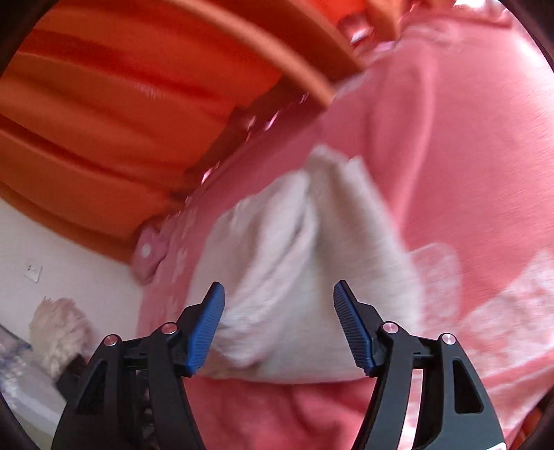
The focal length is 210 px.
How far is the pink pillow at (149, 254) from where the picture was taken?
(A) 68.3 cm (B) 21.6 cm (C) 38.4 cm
(A) 68.3 cm
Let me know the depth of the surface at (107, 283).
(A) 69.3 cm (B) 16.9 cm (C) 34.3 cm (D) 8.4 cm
(A) 69.3 cm
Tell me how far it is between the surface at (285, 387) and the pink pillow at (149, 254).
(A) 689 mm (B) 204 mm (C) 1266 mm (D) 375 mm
(A) 689 mm
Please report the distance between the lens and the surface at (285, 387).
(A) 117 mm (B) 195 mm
(B) 195 mm
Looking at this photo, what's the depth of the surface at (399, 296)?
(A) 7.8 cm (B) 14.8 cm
(B) 14.8 cm
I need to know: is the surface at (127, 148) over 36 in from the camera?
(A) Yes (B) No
(B) No
